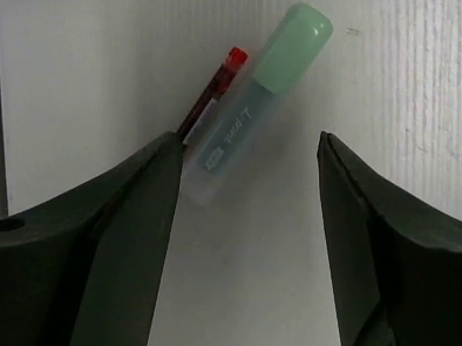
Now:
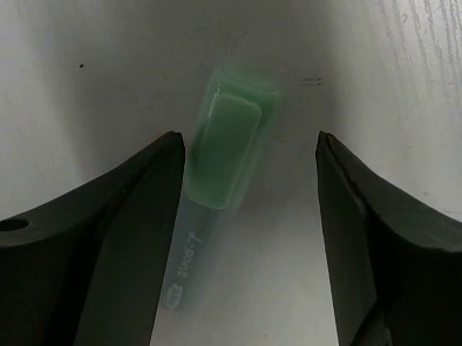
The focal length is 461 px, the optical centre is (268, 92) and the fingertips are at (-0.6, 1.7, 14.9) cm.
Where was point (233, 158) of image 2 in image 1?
[293, 58]
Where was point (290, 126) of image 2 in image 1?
[330, 57]
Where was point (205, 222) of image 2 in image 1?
[259, 102]
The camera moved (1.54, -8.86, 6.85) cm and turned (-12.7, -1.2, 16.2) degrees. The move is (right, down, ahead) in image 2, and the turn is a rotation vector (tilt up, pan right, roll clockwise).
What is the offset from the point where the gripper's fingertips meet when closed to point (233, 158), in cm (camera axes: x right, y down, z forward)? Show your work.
In image 1: (293, 58)
Lens distortion: small
Without the rotation = (293, 58) rotated by (12.7, 1.2, -16.2) degrees = (278, -54)
Shift in y = -54 - 158 = -212 px
Pixels from centre = -54 - 92 = -146 px
Depth = (focal length * move down - pixels from centre * move ahead) / shift = (461 * (-8.86) - (-146) * 6.85) / (-212) = (-4084.46 - (-1000.1)) / (-212) = -3084.36 / (-212) = 14.5 cm
Right of the camera = (x - centre x) * depth / focal length = (233 - 268) * 14.5 / 461 = -1.1 cm
Down from the camera = (y - centre y) * depth / focal length = (158 - 92) * 14.5 / 461 = 2.1 cm
Offset = (right, down, depth) - fingertips = (-1.1, 2.1, 14.5) - (-0.6, 1.7, 14.9) = (-0.5, 0.4, -0.4) cm
Between the fingers? yes
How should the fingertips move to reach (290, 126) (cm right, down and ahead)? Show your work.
In image 1: (330, 57)
Lens distortion: small
Without the rotation = (330, 57) rotated by (12.7, 1.2, -16.2) degrees = (315, -67)
Shift in y = -67 - 126 = -193 px
Pixels from centre = -67 - 92 = -159 px
Depth = (focal length * move down - pixels from centre * move ahead) / shift = (461 * (-8.86) - (-159) * 6.85) / (-193) = (-4084.46 - (-1089.15)) / (-193) = -2995.31 / (-193) = 15.5 cm
Right of the camera = (x - centre x) * depth / focal length = (290 - 268) * 15.5 / 461 = 0.7 cm
Down from the camera = (y - centre y) * depth / focal length = (126 - 92) * 15.5 / 461 = 1.1 cm
Offset = (right, down, depth) - fingertips = (0.7, 1.1, 15.5) - (-0.6, 1.7, 14.9) = (1.3, -0.6, 0.6) cm
Between the fingers? maybe
